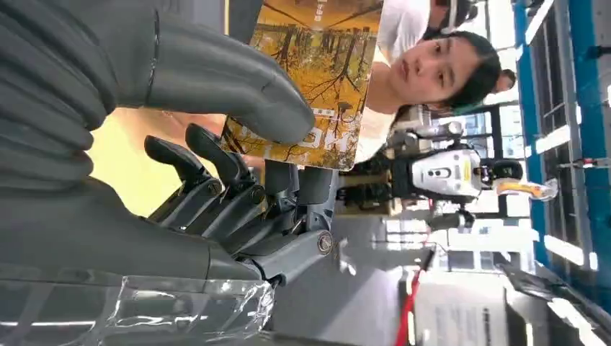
Is the surface at column 106, row 162 farther from the camera than the surface at column 472, row 186?
1. No
2. Yes
1
how far away is the surface at column 106, row 162 from the surface at column 130, row 120
1. 41 millimeters
2. 23 millimeters
3. 13 millimeters
4. 73 millimeters
4
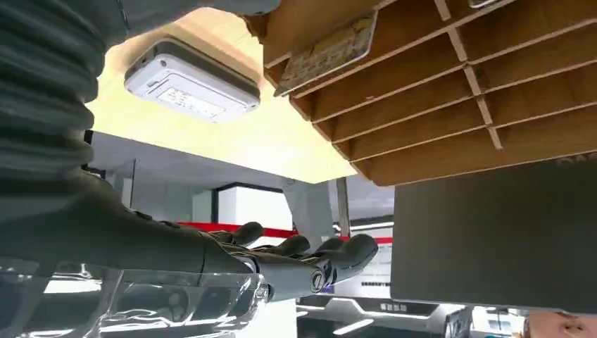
Is the card at column 327, row 53 farther from the camera than the surface at column 466, row 282?
1. Yes
2. No
2
how far away is the card at column 327, row 53 from the surface at column 414, row 298
1. 404 millimeters
2. 237 millimeters
3. 139 millimeters
2
